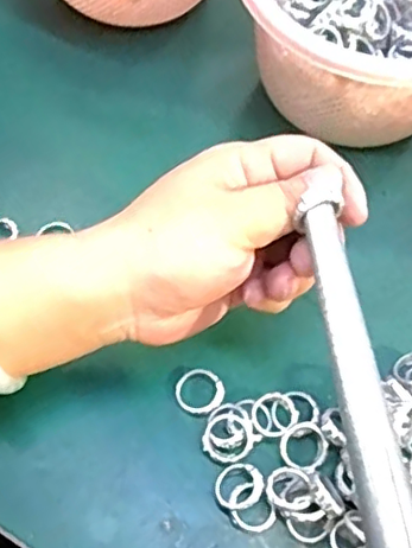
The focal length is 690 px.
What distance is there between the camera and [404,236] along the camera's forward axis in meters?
0.386

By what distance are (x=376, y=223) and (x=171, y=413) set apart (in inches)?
6.24

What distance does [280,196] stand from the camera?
11.07 inches

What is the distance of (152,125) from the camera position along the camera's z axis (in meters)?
0.422

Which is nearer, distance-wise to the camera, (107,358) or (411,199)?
(107,358)

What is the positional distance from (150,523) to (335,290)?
132 mm

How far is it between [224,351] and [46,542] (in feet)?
0.404

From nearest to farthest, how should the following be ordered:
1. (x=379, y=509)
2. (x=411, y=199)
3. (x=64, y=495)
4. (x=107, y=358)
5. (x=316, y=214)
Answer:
(x=379, y=509), (x=316, y=214), (x=64, y=495), (x=107, y=358), (x=411, y=199)

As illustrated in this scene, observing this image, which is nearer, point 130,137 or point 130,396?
point 130,396

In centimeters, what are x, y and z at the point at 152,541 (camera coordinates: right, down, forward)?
(-2.4, 11.8, 29.6)

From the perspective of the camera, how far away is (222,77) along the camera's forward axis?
43.8 centimetres

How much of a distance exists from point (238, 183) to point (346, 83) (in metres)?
0.108

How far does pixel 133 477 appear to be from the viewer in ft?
1.024

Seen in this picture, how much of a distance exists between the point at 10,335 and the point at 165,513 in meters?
0.107

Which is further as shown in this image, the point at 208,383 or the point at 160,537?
the point at 208,383

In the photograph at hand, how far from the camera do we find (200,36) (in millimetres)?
456

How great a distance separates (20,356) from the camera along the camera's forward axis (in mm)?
277

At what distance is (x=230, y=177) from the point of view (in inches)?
11.02

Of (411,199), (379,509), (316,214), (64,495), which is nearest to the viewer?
(379,509)

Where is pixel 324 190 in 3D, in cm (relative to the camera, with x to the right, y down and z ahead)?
(4.7, -3.3, 28.1)

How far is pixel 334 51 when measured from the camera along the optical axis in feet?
1.138

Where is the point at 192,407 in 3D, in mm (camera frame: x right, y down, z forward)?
(-6, 64, 325)

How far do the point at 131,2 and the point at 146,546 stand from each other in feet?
1.012
